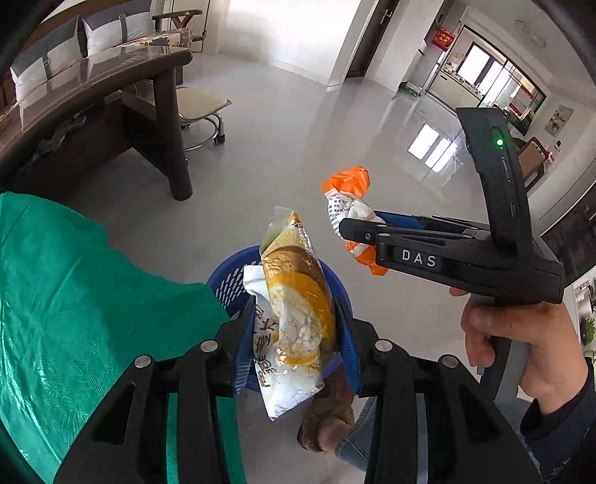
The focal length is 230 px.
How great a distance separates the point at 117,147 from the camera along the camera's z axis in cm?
56.7

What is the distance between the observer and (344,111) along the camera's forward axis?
4.608ft

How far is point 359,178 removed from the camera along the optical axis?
0.685ft

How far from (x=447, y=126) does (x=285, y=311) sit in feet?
12.251

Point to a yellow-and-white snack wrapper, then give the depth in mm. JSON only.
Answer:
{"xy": [294, 283], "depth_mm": 98}

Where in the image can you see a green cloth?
(75,279)

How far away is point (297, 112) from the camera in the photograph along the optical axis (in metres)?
1.210

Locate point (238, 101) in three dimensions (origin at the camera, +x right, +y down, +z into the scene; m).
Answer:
(-0.356, -0.891, 1.126)

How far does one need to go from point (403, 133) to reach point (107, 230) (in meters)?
1.995

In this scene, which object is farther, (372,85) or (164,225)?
(372,85)

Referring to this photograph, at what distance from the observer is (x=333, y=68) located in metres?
1.515

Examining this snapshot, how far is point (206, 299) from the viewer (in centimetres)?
18.6

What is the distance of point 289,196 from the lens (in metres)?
0.813

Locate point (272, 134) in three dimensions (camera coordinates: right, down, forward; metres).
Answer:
(-0.124, -0.560, 1.004)

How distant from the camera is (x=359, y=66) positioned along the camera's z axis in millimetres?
2099

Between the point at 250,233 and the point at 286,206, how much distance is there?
176 millimetres

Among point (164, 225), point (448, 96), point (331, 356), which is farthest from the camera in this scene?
point (448, 96)

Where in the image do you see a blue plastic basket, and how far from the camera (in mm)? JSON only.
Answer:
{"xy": [227, 277], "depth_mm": 373}

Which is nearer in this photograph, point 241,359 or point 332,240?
point 241,359

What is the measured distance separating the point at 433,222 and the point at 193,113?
0.783 meters

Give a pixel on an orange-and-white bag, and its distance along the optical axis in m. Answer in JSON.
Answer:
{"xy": [348, 182], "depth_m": 0.210}
